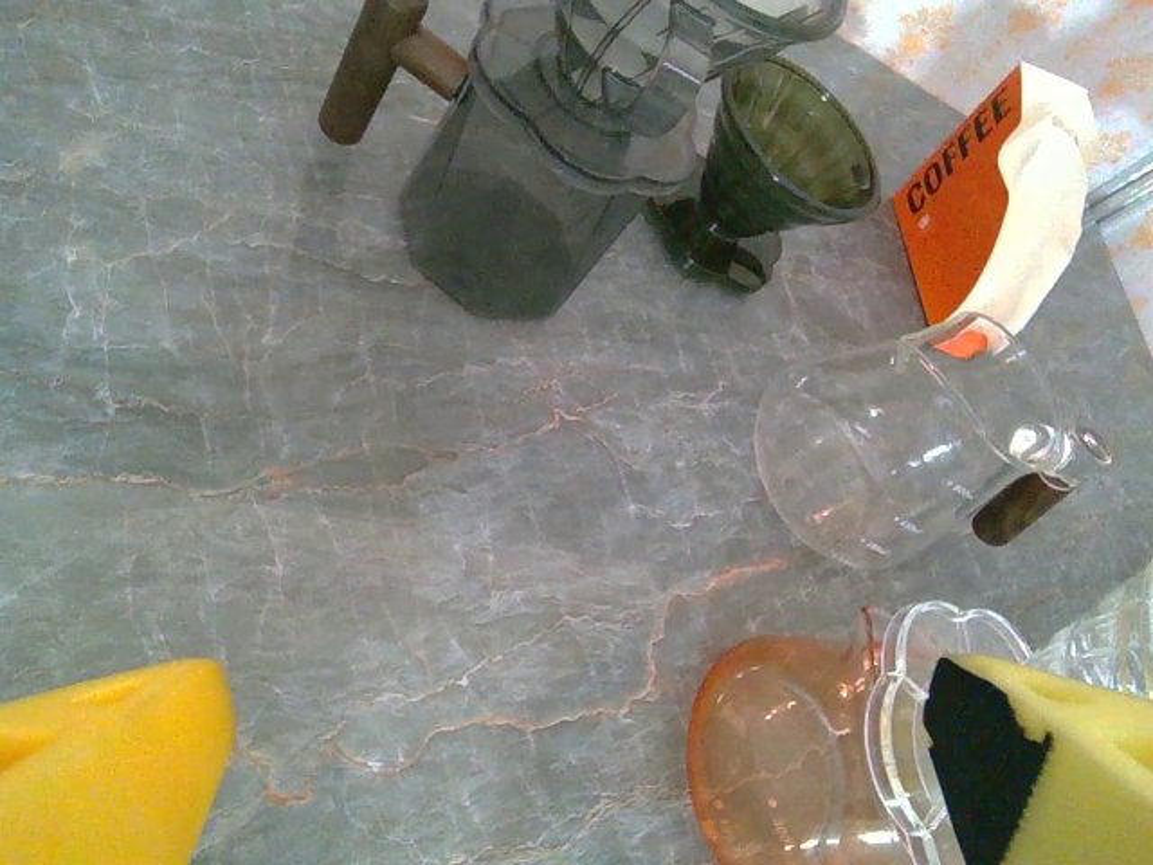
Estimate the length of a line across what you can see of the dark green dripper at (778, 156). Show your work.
True span ≈ 12.1 cm
Edges: (663, 234), (845, 111)
Span in pixels = √((845 - 663)² + (234 - 111)²) = 220 px
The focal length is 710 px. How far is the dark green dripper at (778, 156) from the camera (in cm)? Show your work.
Depth = focal length · true span / span in pixels = 710 · 12.1 / 220 = 39.0 cm
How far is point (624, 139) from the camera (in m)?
0.240
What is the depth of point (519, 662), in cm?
26.7
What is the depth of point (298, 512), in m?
0.249
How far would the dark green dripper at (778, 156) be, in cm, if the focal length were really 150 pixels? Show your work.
Depth = focal length · true span / span in pixels = 150 · 12.1 / 220 = 8.2 cm
